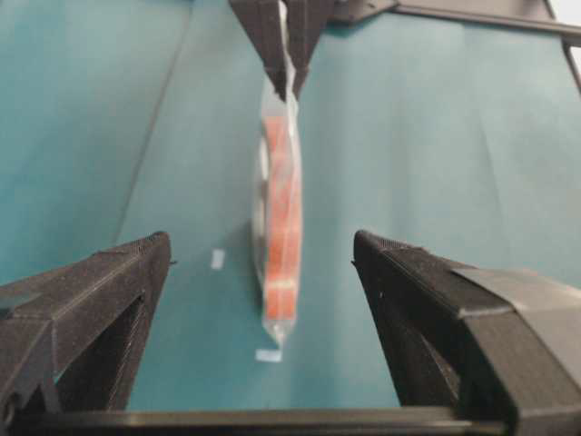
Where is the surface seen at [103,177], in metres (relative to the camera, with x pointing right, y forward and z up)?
(-0.156, 0.513, 0.032)

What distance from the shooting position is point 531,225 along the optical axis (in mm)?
520

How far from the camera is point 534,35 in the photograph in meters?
0.727

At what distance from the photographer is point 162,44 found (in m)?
0.647

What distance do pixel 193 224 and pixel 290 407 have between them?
0.571 feet

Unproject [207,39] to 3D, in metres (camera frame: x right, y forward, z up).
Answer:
(-0.082, 0.659, 0.199)

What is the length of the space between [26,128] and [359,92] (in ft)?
1.106

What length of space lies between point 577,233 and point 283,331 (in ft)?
0.951

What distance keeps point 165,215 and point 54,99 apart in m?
0.191

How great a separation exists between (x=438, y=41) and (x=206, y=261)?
16.57 inches

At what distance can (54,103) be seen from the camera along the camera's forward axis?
57.0 centimetres

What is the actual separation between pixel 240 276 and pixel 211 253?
0.032 m

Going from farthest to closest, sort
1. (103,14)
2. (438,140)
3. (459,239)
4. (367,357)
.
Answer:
(103,14) → (438,140) → (459,239) → (367,357)

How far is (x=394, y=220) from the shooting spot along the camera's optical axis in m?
0.510

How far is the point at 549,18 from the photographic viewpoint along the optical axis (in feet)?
2.433

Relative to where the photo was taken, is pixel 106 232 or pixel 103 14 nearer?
pixel 106 232

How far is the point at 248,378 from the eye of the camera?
1.332 feet

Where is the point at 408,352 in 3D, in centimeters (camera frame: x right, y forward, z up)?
(2.9, 13.1, -3.2)

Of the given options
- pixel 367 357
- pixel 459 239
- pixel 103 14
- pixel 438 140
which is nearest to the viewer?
pixel 367 357

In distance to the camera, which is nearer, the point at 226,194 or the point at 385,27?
the point at 226,194

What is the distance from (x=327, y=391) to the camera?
0.404 metres

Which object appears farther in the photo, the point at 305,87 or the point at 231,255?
the point at 305,87

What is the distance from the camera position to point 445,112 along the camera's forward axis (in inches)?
24.13
